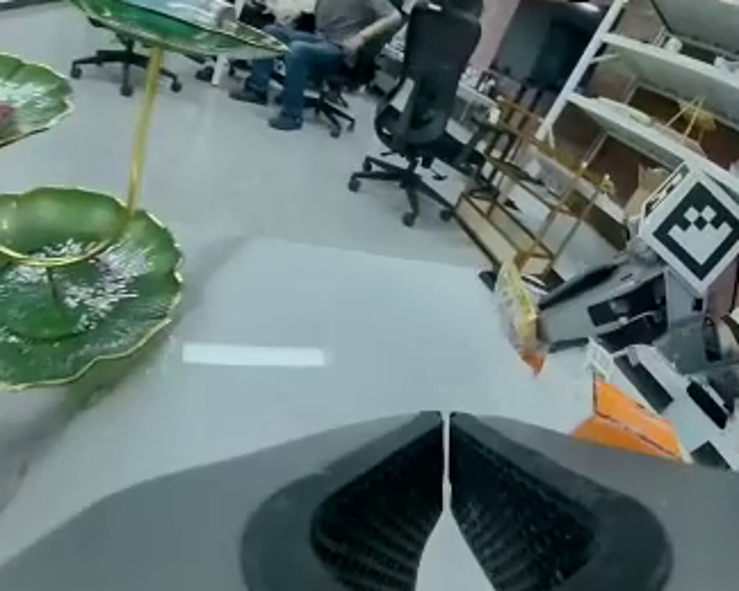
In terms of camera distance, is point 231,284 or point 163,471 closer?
point 163,471

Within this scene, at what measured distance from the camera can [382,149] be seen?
2.520m

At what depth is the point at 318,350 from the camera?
371 millimetres

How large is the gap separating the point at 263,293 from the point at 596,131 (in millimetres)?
2574

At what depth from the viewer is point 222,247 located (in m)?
0.424

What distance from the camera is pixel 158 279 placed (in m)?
0.307

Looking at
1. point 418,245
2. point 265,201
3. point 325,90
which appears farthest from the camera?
point 325,90

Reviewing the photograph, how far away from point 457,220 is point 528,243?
1.504 feet

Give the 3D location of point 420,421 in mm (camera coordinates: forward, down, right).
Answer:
(99, 37, 14)

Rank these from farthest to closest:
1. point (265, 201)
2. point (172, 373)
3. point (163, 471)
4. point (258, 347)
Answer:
point (265, 201), point (258, 347), point (172, 373), point (163, 471)

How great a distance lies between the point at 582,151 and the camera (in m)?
2.038

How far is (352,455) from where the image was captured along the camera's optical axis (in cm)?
8.7

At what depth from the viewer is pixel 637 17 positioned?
1537 millimetres

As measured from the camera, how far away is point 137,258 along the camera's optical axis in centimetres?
32.0

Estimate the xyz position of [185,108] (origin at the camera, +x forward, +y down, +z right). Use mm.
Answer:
(1727, -1007, -1081)

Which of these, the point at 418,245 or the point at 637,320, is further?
the point at 418,245

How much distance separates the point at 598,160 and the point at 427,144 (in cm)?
141.6

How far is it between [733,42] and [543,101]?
1.365 meters

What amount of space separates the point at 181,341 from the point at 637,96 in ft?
8.918

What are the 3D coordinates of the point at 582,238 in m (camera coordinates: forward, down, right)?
(2.031, -0.364, 1.444)

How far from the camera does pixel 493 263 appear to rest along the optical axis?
173.0cm

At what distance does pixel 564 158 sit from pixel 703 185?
1.448 metres

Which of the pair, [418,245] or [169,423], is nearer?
[169,423]
